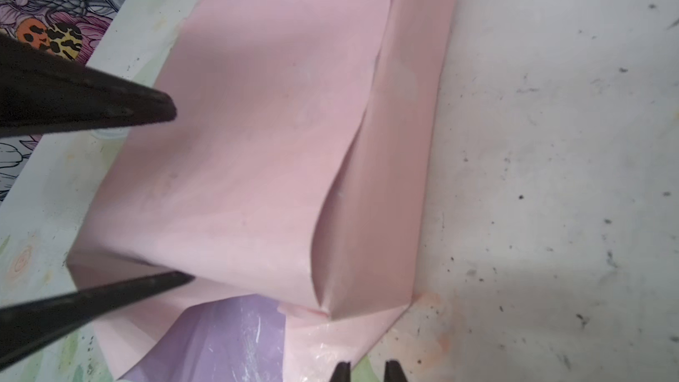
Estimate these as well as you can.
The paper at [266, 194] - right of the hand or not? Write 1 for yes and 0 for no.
0

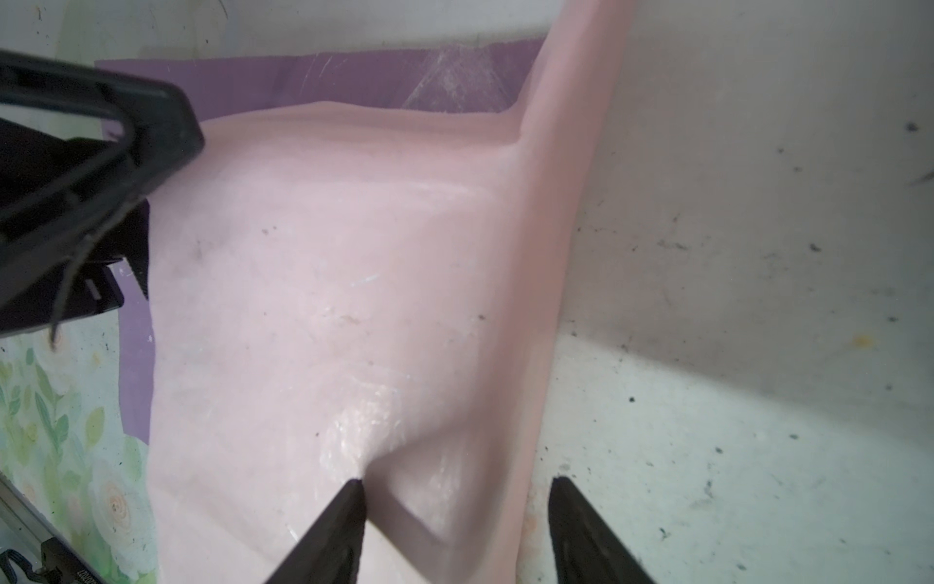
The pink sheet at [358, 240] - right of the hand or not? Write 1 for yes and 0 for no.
0

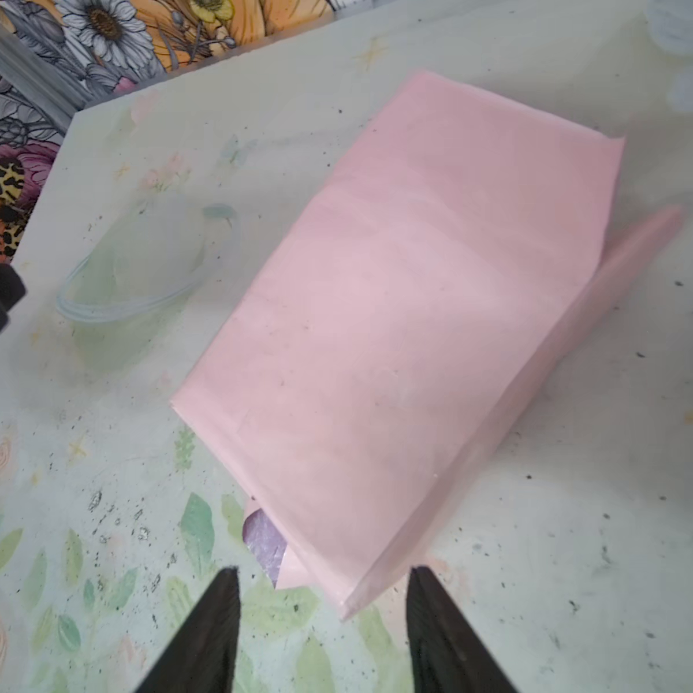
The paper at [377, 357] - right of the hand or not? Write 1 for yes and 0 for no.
1

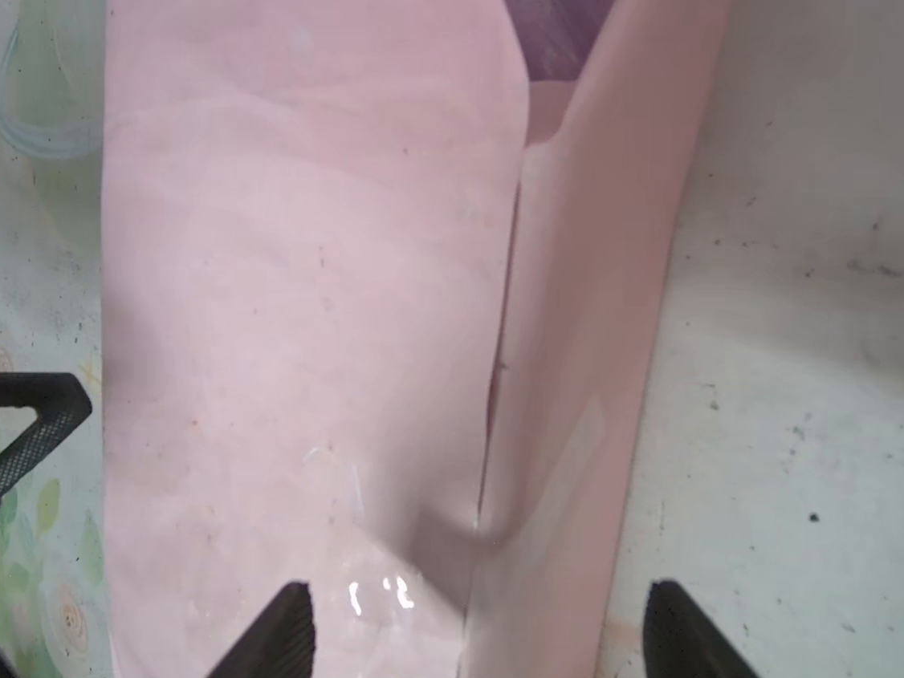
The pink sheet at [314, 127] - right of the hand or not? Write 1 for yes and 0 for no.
0

